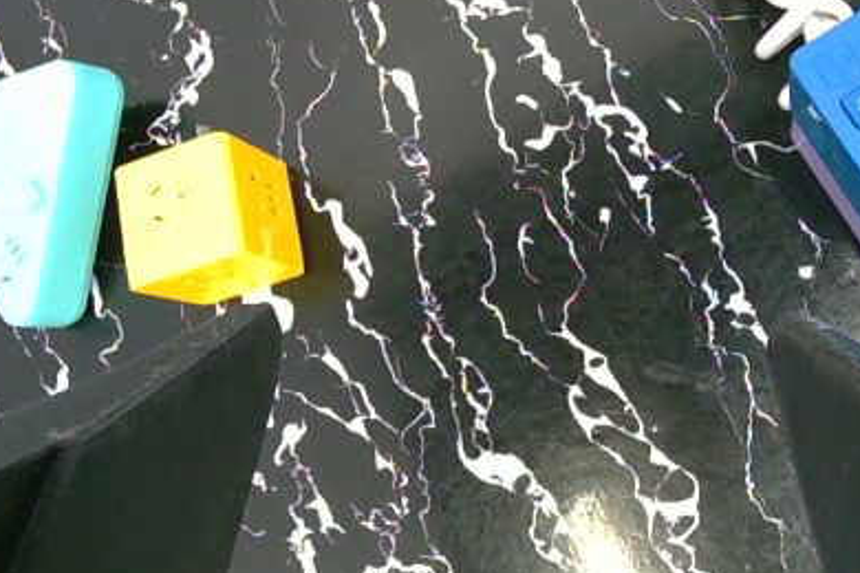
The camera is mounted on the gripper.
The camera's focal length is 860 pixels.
Shifting the blue socket block at (12,155) which way, left or right in the camera view, would widen the horizontal gap between it and the yellow socket cube at (208,203)?
=> left
Approaching the blue socket block at (12,155) to sweep it over to the yellow socket cube at (208,203): come at it from the right or left, in camera terms?
=> left
